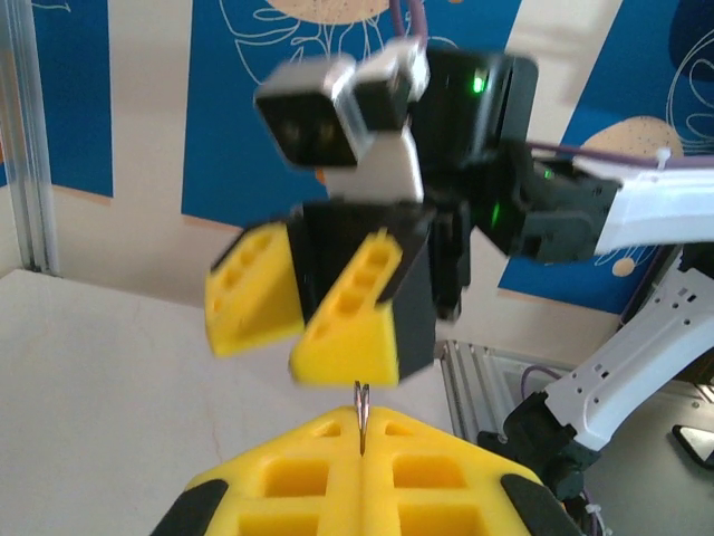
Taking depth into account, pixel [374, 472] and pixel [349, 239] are 15 centimeters apart.
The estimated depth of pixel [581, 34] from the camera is 57 centimeters.
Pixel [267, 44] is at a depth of 59 centimeters.
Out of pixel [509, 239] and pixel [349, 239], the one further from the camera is pixel [509, 239].
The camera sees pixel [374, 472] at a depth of 7 centimeters.
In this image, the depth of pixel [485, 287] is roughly 75 centimeters.
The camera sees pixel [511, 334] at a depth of 79 centimeters.
